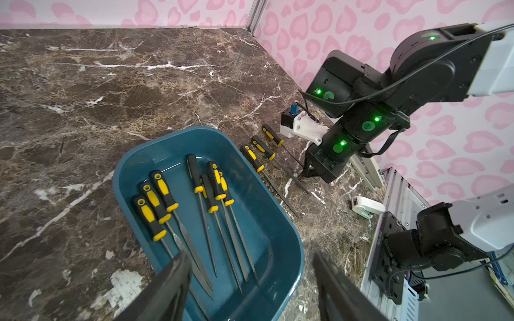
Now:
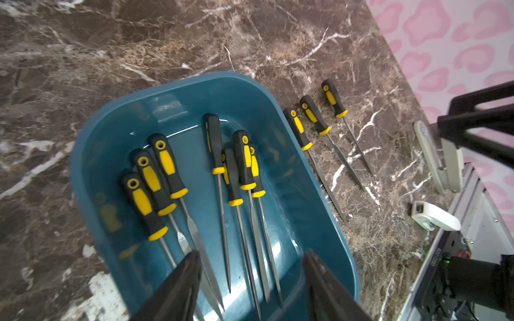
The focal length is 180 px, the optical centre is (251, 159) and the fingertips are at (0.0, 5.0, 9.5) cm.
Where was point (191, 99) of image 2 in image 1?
[176, 146]
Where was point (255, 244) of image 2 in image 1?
[231, 238]
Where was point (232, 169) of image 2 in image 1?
[208, 187]
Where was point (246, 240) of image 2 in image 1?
[224, 236]
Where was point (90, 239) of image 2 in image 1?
[110, 246]
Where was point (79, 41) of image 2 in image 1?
[100, 122]
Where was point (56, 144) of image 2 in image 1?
[86, 185]
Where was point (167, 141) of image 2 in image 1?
[162, 174]
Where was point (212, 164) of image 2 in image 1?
[194, 186]
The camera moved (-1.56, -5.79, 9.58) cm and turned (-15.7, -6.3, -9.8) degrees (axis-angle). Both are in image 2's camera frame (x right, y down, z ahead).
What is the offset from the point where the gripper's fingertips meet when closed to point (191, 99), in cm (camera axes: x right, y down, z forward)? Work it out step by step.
Same point in image 1: (176, 146)
Lens distortion: small, but non-square pixels can throw off triangulation
Estimated depth ≈ 16.3 cm
Right of the camera ≈ -5.4 cm
Down from the camera ≈ -5.1 cm
Offset = (right, down, depth) − fingertips = (-5.4, -5.1, 16.3) − (0.0, 5.0, 9.5) = (-5.4, -10.1, 6.8) cm
Would the fingertips close on that exact spot? no
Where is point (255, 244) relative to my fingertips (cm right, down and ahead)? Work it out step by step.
Same point in image 1: (231, 238)
Lens distortion: small
Corrected for the turn = (231, 238) rotated by (15.7, 6.3, 9.8) degrees = (244, 182)
Shift in y = 182 − 244 = -62 px
Pixels from centre = 182 − 159 = 23 px
Depth = (focal length × move down − pixels from centre × move ahead) ÷ shift = (180 × (-5.79) − 23 × 9.58) ÷ (-62) = (-1042.2 − 220.34) ÷ (-62) = -1262.54 ÷ (-62) = 20.4 cm
Right of the camera ≈ 0.5 cm
Down from the camera ≈ 8.9 cm
Offset = (right, down, depth) − fingertips = (0.5, 8.9, 20.4) − (0.0, 5.0, 9.5) = (0.5, 3.9, 10.9) cm
Would the fingertips close on that exact spot? no
